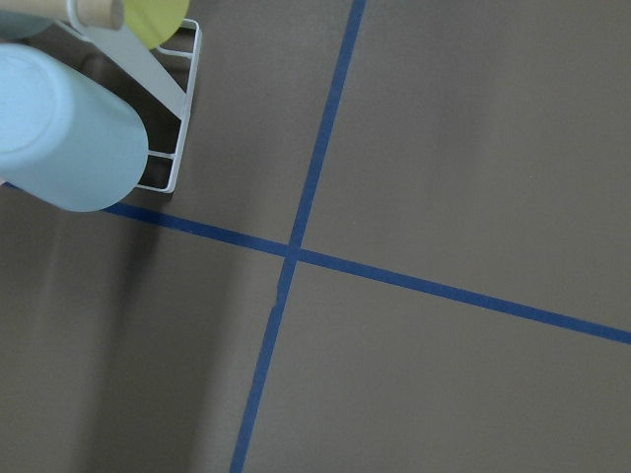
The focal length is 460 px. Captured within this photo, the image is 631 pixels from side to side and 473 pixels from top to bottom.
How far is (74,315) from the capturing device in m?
0.35

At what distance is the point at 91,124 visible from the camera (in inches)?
8.52

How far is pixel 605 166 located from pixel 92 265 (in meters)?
0.42

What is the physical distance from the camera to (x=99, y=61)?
35.1 centimetres

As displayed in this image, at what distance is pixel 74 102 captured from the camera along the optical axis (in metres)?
0.20

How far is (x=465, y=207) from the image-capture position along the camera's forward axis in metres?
0.36

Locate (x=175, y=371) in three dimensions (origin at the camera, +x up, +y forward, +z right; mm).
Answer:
(-107, 357, -110)

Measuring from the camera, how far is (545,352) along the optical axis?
0.37 m

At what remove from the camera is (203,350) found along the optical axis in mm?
358

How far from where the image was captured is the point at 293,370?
36.0cm

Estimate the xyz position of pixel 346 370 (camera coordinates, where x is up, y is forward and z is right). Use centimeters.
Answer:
(-10.7, 36.2, 2.4)

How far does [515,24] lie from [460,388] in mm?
296

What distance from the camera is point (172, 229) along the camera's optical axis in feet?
1.17

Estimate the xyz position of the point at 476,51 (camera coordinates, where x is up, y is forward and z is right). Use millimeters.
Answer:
(147, 364, 128)

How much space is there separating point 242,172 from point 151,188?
0.07 meters

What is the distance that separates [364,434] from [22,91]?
32.2 cm

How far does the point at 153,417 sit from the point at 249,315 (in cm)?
10.9

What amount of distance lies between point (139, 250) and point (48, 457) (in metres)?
0.18
